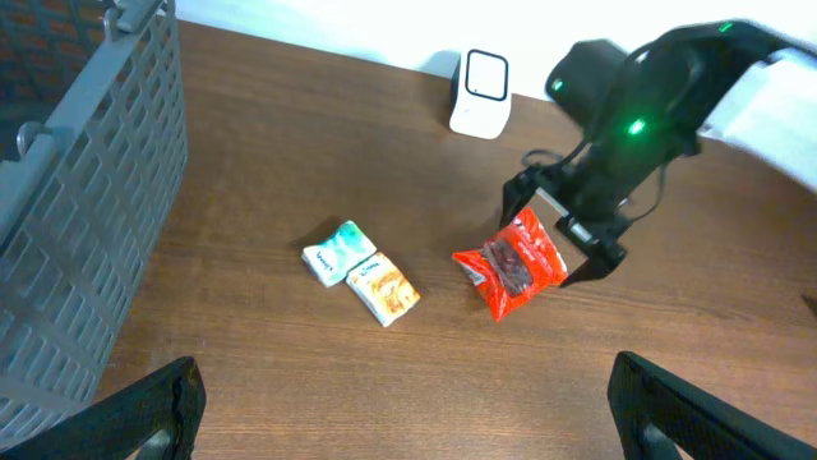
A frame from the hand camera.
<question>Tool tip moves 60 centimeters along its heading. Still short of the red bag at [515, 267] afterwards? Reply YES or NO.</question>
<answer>NO</answer>
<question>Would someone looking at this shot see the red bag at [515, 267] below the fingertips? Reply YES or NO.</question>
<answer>NO</answer>
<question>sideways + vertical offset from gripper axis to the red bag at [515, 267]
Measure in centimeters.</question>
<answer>12 to the right, 18 down</answer>
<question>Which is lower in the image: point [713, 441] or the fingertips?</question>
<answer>point [713, 441]</answer>
